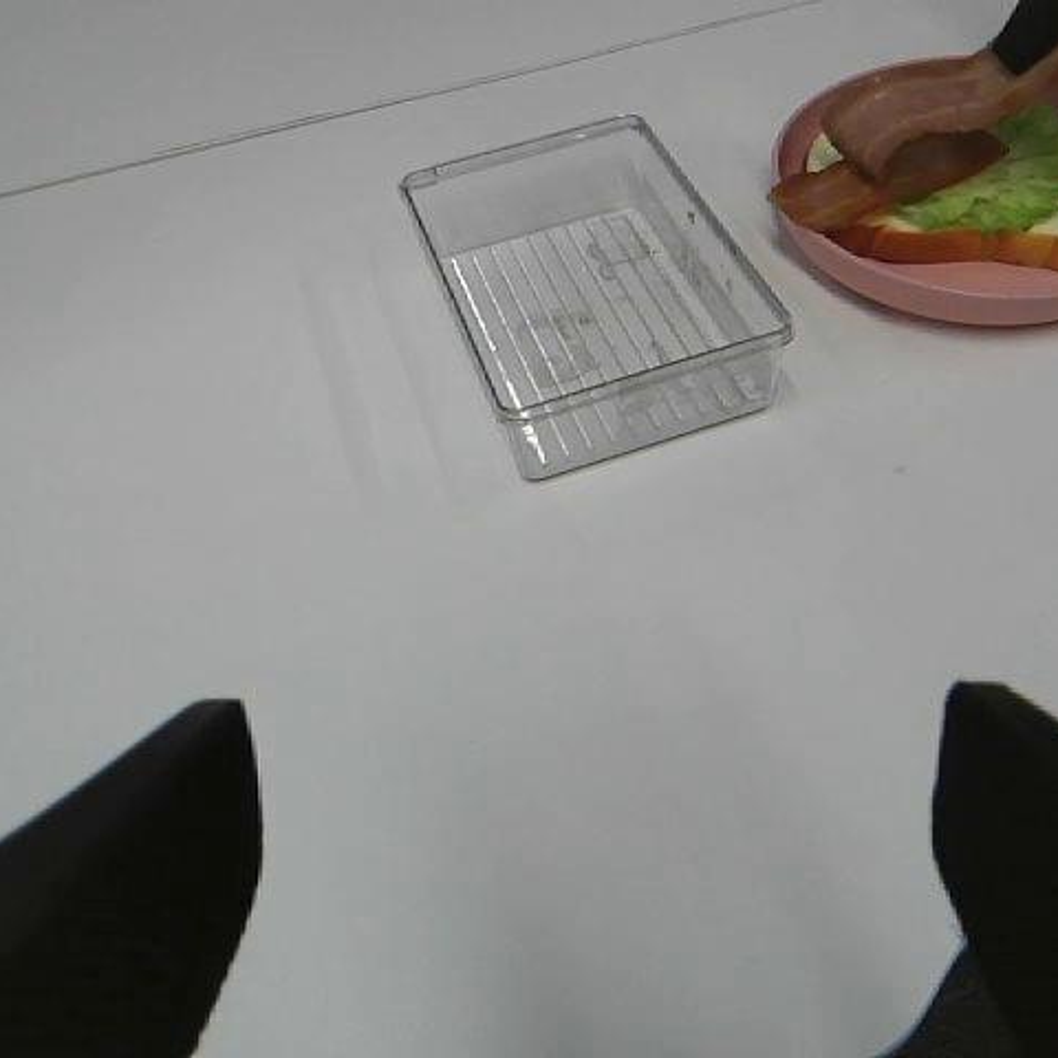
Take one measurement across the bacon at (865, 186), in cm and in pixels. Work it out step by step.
Actual size ≈ 12.0 cm
Edge pixels: (782, 211), (1003, 147)
Size in the image = √((1003 − 782)² + (211 − 147)²) = 230 px
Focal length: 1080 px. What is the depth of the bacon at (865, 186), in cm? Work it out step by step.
Distance = focal length × actual size ÷ size in the image = 1080 × 12.0 ÷ 230 = 56.3 cm
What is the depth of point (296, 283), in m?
0.578
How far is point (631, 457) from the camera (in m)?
0.482
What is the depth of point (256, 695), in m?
0.413
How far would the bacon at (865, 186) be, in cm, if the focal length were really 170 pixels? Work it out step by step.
Distance = focal length × actual size ÷ size in the image = 170 × 12.0 ÷ 230 = 8.9 cm
